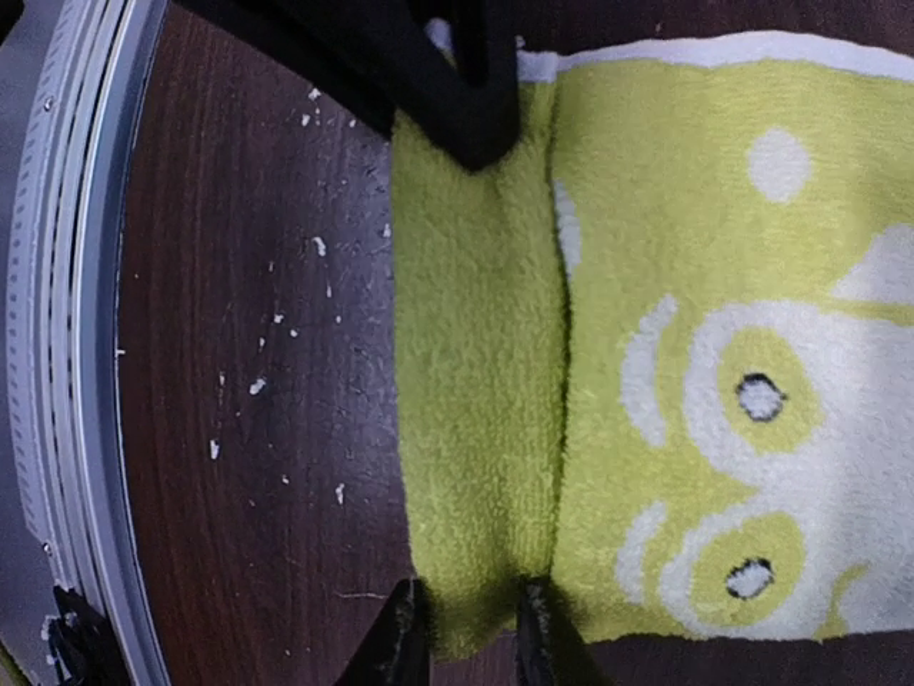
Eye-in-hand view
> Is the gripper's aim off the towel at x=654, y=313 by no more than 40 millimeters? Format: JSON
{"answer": false}
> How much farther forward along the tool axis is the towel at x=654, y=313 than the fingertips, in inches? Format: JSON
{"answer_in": 0.6}
